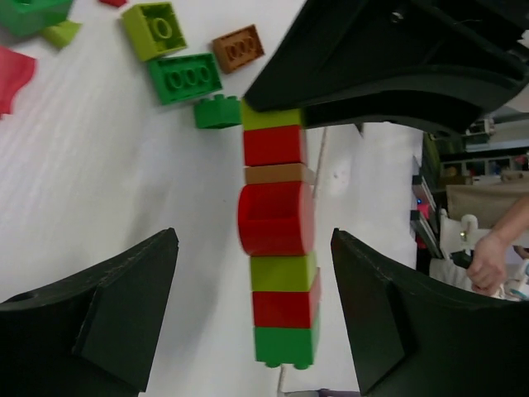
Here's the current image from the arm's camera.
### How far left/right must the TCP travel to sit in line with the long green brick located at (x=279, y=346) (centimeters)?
The side-to-side move that centers the gripper on the long green brick located at (x=279, y=346) is 1.3 cm right.

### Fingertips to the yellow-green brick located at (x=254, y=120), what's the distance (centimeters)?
The distance separating the yellow-green brick located at (x=254, y=120) from the fingertips is 6.4 cm.

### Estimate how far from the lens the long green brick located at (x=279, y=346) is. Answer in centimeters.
The estimated depth of the long green brick located at (x=279, y=346) from the camera is 17.0 cm.

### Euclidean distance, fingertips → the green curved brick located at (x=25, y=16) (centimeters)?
The green curved brick located at (x=25, y=16) lies roughly 15.2 cm from the fingertips.

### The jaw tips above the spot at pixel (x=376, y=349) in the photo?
Yes.

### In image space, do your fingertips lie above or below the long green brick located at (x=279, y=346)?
The fingertips appear above the long green brick located at (x=279, y=346) in the picture.

